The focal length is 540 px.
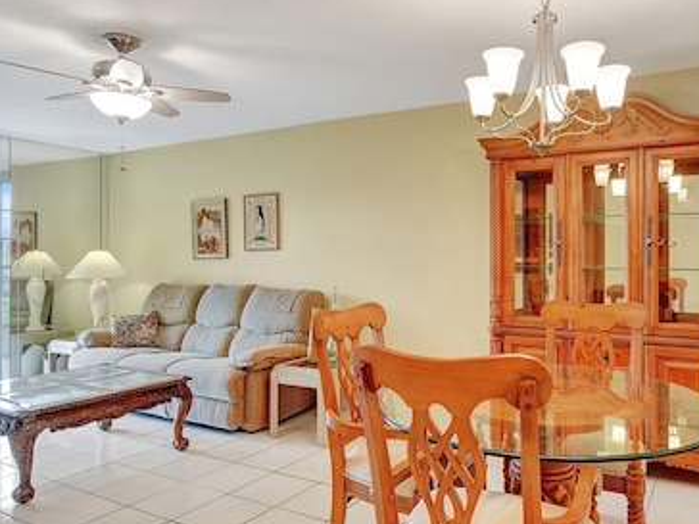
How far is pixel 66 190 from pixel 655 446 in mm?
6480

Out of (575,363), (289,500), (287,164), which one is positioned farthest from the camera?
(287,164)

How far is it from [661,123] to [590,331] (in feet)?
4.03

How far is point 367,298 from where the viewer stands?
4546 mm

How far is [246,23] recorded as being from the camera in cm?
281

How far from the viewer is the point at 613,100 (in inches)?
75.5

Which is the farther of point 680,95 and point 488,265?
point 488,265

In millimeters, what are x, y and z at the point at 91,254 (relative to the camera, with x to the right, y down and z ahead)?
(-2478, -92, 5894)

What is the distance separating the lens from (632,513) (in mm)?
1969

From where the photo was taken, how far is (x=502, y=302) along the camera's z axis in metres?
3.37

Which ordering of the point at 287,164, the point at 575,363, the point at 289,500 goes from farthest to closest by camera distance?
the point at 287,164, the point at 289,500, the point at 575,363

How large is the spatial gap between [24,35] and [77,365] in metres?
3.07

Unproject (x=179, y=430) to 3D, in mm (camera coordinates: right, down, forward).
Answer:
(-1101, 1135, 3962)

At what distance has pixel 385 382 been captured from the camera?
4.35 ft

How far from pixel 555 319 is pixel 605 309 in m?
0.26

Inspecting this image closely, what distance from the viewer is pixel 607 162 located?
117 inches

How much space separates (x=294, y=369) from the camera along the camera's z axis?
4.18 m

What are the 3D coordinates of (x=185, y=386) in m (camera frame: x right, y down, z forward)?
(-1.09, 0.86, 4.06)

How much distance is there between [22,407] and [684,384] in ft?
11.9

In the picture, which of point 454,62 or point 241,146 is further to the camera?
point 241,146

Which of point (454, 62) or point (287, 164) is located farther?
point (287, 164)

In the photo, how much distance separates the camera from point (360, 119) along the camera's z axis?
4.52m

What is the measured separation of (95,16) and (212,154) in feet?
9.31
